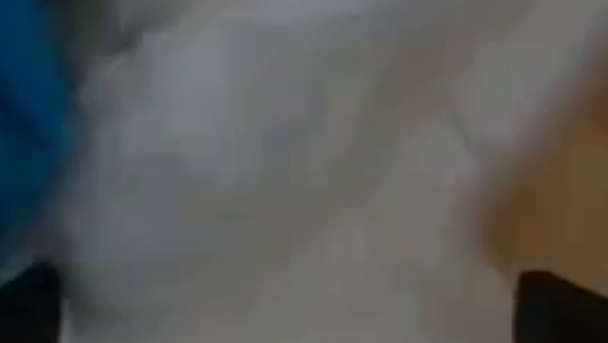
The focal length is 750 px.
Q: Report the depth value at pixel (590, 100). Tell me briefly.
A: 13.9 centimeters from the camera.
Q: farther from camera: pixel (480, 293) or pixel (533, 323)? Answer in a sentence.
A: My answer is pixel (480, 293).
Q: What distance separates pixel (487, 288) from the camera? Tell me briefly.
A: About 14.7 centimeters from the camera.
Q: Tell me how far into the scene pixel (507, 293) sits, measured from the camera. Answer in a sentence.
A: I'd estimate 14.6 centimeters.
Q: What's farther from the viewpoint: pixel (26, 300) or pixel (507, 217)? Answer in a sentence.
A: Pixel (507, 217), it's more distant.
